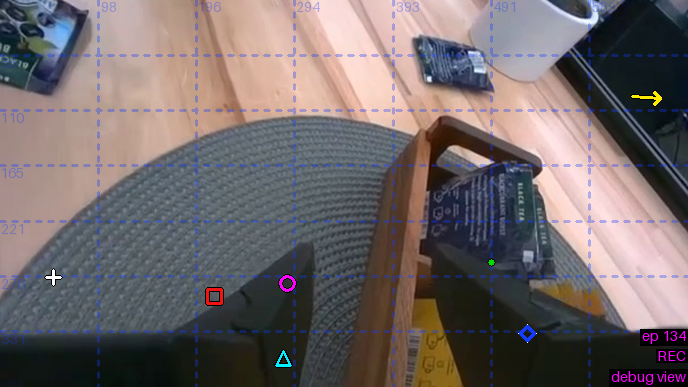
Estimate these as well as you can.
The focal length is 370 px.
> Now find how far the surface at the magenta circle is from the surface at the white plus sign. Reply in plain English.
Just about 143 mm.
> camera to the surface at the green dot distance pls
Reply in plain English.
I'd say 167 mm.
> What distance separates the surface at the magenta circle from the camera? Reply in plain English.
The depth is 76 mm.
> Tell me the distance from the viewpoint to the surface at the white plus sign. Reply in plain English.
Roughly 159 mm from the viewpoint.
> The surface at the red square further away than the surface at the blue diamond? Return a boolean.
true
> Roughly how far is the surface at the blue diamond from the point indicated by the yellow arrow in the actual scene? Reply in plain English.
Roughly 2336 mm.
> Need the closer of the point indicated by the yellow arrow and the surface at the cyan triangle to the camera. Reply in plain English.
The surface at the cyan triangle sits closer.
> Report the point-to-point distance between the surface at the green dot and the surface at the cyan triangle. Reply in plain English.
Estimated: 125 mm.
